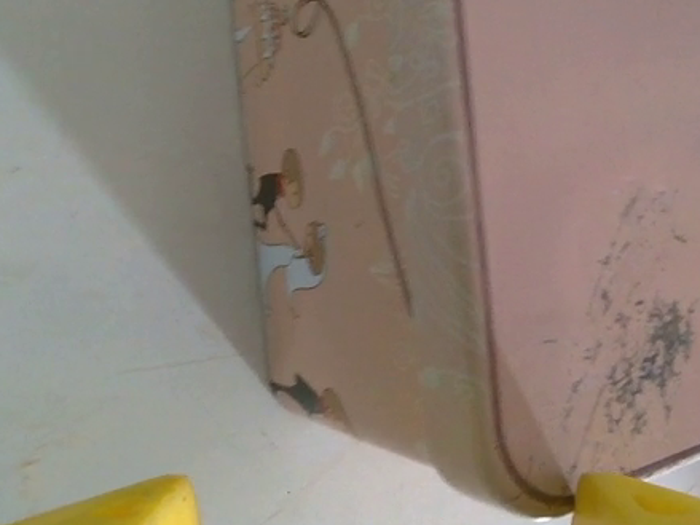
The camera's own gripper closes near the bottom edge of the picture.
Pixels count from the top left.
Q1. how far should the hand go to the side and up or down to be in front of the pink tin near (613, 131)
A. 4 centimetres to the left, 5 centimetres down B. 4 centimetres to the left, 5 centimetres up C. 4 centimetres to the right, 5 centimetres down D. 4 centimetres to the right, 5 centimetres up
A1. D

Q2. How far is it, along the gripper's heading, from the fingertips to the pink tin near (613, 131)?
A. 2 centimetres B. 3 centimetres C. 6 centimetres D. 10 centimetres
A2. B

